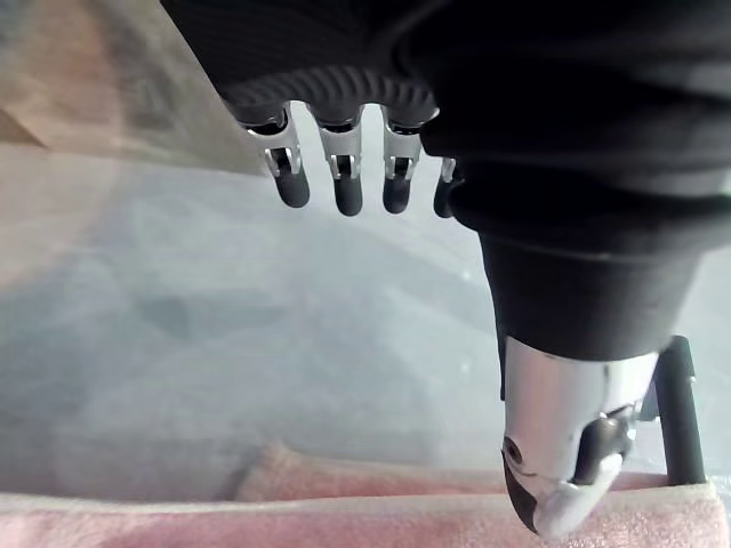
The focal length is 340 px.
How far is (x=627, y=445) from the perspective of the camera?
0.080 m

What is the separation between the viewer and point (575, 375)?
0.072m

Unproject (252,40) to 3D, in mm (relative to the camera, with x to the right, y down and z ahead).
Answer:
(-25, -50, 71)

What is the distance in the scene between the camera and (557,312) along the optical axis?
0.221 ft

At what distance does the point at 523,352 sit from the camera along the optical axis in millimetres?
78

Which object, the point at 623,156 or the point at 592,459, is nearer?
the point at 623,156

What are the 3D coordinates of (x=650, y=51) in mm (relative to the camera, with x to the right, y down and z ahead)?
(34, -29, 42)

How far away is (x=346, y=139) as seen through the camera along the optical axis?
14.6cm

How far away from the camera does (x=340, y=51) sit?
0.067 meters

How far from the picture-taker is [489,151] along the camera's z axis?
0.058 meters

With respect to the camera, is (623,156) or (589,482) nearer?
(623,156)

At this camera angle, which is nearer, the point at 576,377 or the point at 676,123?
the point at 676,123

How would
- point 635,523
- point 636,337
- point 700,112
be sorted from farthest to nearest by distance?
point 635,523 → point 636,337 → point 700,112

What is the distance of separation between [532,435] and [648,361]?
30 millimetres

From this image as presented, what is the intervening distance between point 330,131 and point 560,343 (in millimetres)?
114

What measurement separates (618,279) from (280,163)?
0.135 meters

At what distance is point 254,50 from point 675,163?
0.259 ft

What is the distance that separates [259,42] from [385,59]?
0.027 m

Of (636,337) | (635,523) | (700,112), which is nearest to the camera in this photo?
(700,112)

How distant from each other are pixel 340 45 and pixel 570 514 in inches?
4.72

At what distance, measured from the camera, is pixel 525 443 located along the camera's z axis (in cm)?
8.7

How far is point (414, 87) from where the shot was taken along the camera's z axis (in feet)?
0.236

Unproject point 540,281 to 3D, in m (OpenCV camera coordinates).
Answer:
(0.031, -0.001, 0.066)
